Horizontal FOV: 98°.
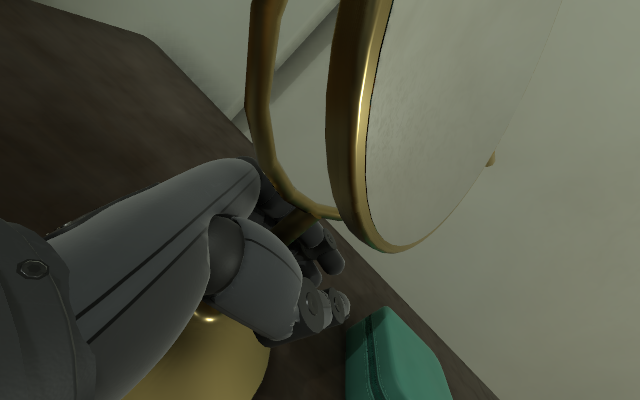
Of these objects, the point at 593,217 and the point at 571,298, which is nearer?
the point at 593,217

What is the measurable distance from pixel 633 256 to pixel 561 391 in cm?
34.3

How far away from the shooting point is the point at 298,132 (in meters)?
0.47

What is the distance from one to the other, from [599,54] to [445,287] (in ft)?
1.43

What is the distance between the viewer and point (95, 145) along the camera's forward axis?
19.4 centimetres

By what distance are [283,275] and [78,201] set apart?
0.467 feet

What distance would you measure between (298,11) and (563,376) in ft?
2.85

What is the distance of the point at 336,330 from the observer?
10.77 inches

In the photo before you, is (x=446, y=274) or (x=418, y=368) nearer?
(x=418, y=368)

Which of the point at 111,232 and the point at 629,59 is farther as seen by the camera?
the point at 629,59

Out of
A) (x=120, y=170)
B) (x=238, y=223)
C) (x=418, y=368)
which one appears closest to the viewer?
(x=238, y=223)

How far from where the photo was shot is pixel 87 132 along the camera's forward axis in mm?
196

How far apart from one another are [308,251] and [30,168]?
158 mm

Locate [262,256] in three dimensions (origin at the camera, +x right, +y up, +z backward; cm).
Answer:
(-1.8, -1.8, -8.8)

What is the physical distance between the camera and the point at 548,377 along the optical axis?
60.5cm

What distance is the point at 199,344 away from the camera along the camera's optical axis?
143mm

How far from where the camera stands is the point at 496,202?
0.48 metres

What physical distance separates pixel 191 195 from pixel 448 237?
0.52 meters

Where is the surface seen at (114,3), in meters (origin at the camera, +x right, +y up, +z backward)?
(-0.287, 0.274, -0.391)

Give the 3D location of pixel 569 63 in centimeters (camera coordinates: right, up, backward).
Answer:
(36.1, 19.8, -40.5)

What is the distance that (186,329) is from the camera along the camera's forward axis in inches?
5.58

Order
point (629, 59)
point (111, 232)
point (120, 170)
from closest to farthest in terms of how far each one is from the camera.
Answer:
point (111, 232), point (120, 170), point (629, 59)

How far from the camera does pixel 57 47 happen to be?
9.00 inches
